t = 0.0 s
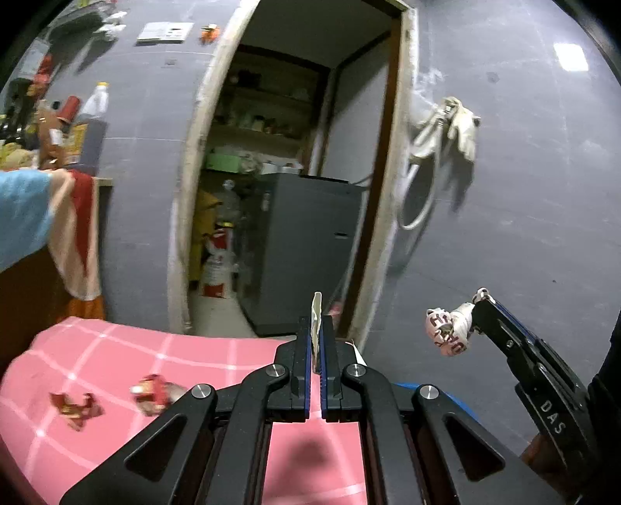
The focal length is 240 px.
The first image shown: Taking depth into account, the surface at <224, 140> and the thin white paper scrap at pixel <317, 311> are 191.6 cm apart.
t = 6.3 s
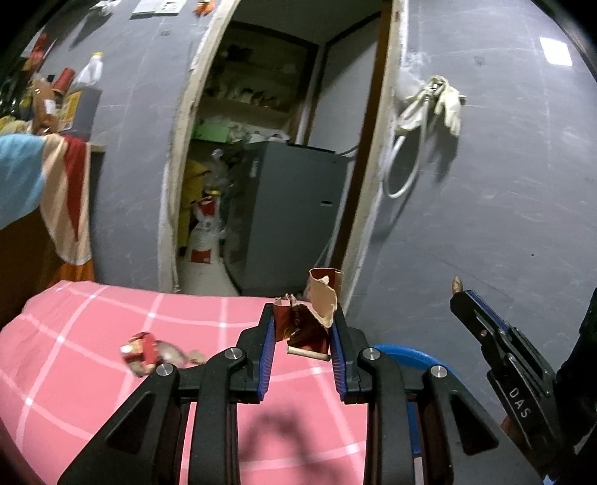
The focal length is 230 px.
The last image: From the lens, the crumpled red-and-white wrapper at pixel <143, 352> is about 18.5 cm away.
